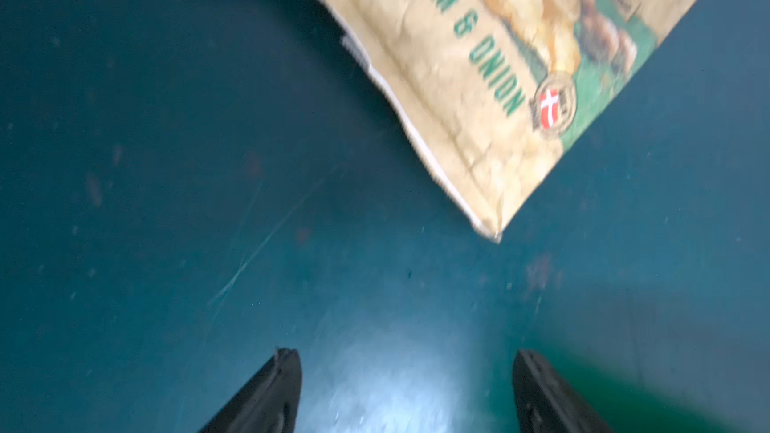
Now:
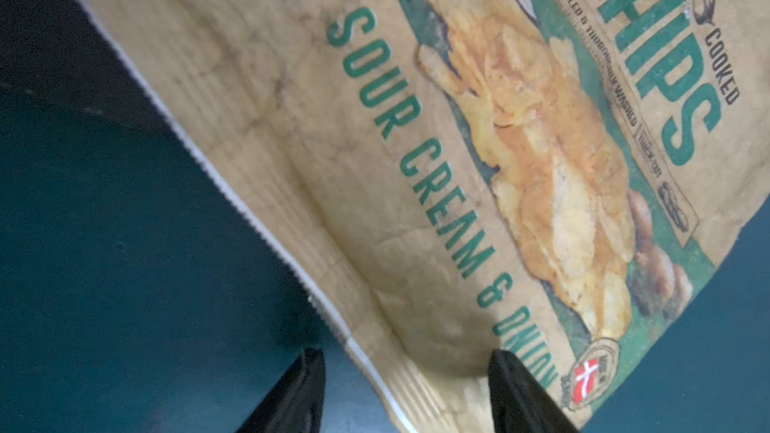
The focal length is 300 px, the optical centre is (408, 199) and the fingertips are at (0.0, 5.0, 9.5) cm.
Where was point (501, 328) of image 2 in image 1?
[475, 54]
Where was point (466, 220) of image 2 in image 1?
out of view
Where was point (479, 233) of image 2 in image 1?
out of view
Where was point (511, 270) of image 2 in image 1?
[475, 8]
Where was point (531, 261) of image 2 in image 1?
[490, 2]
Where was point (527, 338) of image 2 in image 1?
[496, 63]
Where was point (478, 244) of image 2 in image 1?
out of view
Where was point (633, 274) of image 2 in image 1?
[580, 30]
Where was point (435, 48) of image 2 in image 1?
out of view
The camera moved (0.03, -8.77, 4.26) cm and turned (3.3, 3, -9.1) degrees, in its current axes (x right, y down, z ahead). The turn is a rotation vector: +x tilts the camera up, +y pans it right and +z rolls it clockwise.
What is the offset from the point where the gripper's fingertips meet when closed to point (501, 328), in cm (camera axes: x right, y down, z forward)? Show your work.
In image 1: (475, 54)
Lens distortion: small, but non-square pixels can throw off triangulation
Estimated depth ≈ 9.3 cm
Right of the camera ≈ 2.9 cm
Down from the camera ≈ 3.7 cm
Offset = (right, down, depth) - fingertips = (2.9, 3.7, 9.3) - (0.0, 5.0, 9.5) = (2.9, -1.3, -0.2) cm
Between the fingers? maybe
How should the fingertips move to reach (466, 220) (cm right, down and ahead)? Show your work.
In image 1: out of view, so can't triangulate
Estimated depth ≈ 8.7 cm
Right of the camera = (x - centre x) · depth / focal length = (466 - 408) · 8.7 / 300 = 1.7 cm
Down from the camera = (y - centre y) · depth / focal length = (220 - 199) · 8.7 / 300 = 0.6 cm
Offset = (right, down, depth) - fingertips = (1.7, 0.6, 8.7) - (0.0, 5.0, 9.5) = (1.7, -4.4, -0.8) cm
Between the fingers? no
